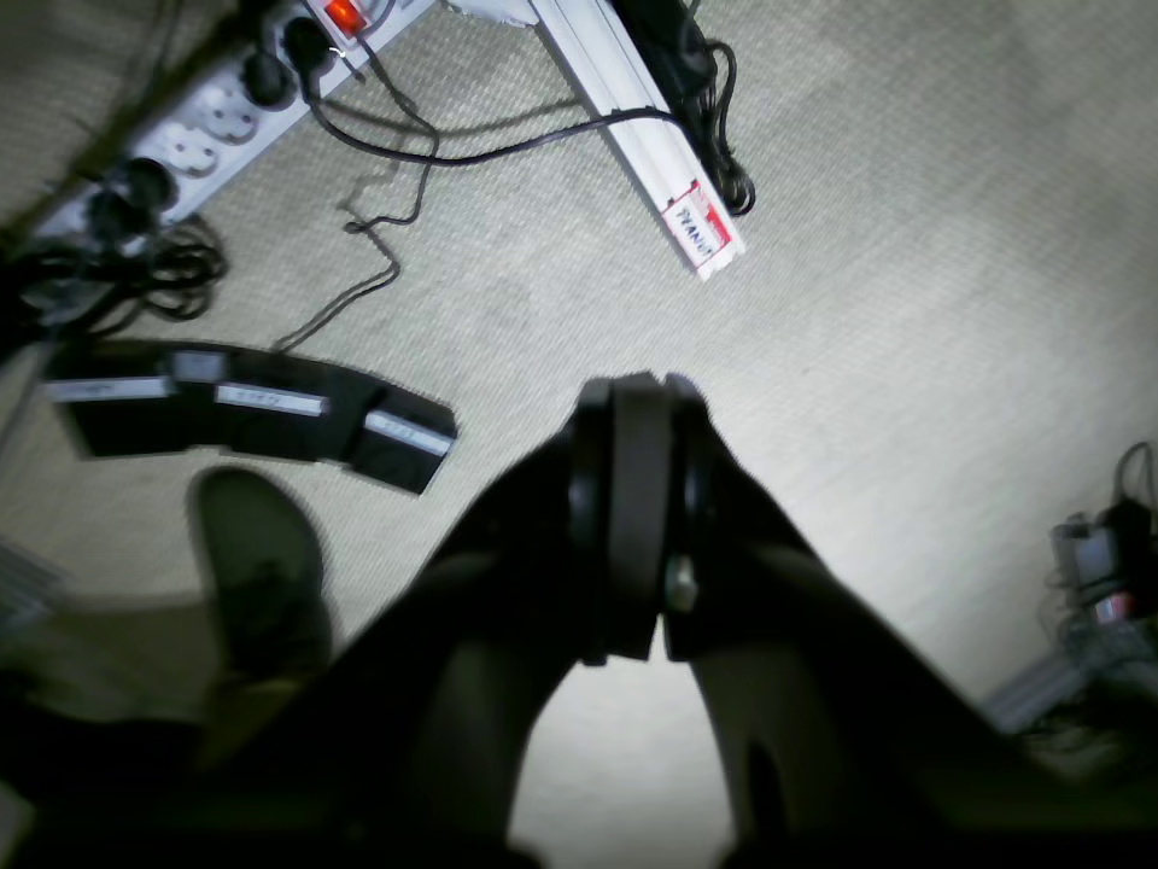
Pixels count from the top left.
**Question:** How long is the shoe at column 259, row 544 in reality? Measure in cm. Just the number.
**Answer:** 26.4

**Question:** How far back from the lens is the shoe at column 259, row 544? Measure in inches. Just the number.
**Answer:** 31.2

